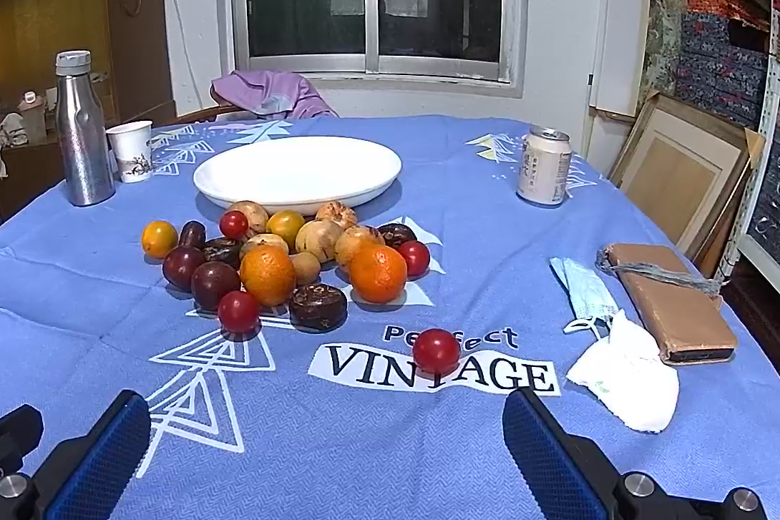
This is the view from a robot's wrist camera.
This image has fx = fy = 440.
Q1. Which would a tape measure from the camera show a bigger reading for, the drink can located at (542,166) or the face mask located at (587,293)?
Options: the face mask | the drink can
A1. the drink can

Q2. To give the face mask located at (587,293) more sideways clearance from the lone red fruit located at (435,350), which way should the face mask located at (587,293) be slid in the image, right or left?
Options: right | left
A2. right

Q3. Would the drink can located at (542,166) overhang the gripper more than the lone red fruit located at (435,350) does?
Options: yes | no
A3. yes

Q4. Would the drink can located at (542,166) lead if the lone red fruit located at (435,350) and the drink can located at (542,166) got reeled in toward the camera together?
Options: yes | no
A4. no

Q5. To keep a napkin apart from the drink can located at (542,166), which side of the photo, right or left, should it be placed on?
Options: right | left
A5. left

